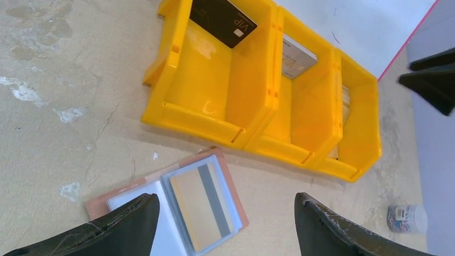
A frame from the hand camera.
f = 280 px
**Question:** Horizontally speaking, is the black card @ (219,18) right of the tool tip? (yes/no)
**Answer:** No

**Question:** Forward gap along the approach axis between gripper tips and the black card @ (219,18)? A rough figure will do.
**Answer:** ~0.27 meters

